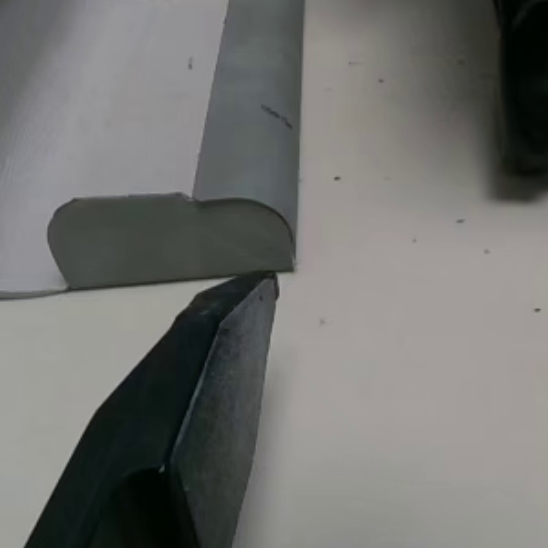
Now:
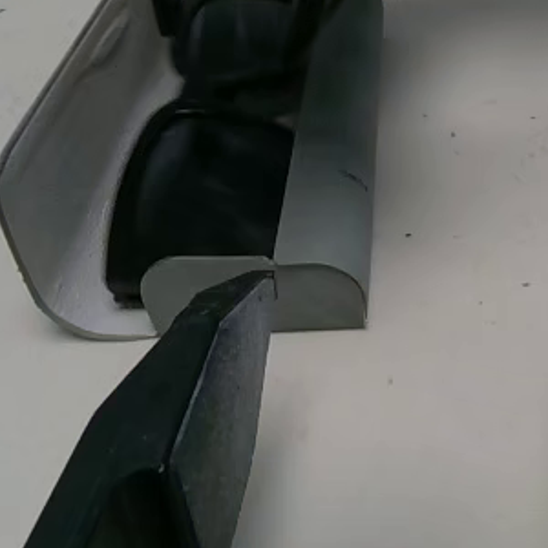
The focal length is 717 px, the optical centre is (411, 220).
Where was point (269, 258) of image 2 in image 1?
[189, 196]
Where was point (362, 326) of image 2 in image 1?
[291, 268]
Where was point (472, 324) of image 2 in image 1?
[407, 262]
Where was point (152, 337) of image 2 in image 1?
[62, 292]
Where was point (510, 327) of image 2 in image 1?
[447, 264]
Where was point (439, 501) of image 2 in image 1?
[378, 438]
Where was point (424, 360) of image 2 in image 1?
[358, 300]
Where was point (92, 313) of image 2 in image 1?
out of view
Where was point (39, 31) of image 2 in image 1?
out of view
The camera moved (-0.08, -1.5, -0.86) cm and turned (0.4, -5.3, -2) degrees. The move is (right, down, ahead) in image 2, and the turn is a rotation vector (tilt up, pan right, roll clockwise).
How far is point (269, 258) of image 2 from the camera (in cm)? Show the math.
Same point in image 1: (189, 196)
Lens distortion: small
Corrected for the turn = (189, 196) rotated by (-0.4, 5.3, 2) degrees = (261, 195)
Disparity in y = 195 - 258 = -63 px
Pixels from centre = 195 - 220 = -25 px
Depth = (focal length · move down - pixels from centre · move ahead) / disparity = (717 · (-1.5) - (-25) · (-0.86)) / (-63) = (-1075.5 - 21.5) / (-63) = -1097 / (-63) = 17.4 cm
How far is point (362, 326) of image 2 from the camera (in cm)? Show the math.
Same point in image 1: (291, 268)
Lens distortion: small
Corrected for the turn = (291, 268) rotated by (-0.4, 5.3, 2) degrees = (357, 269)
Disparity in y = 269 - 326 = -57 px
Pixels from centre = 269 - 220 = 49 px
Depth = (focal length · move down - pixels from centre · move ahead) / disparity = (717 · (-1.5) - 49 · (-0.86)) / (-57) = (-1075.5 - (-42.14)) / (-57) = -1033.36 / (-57) = 18.1 cm
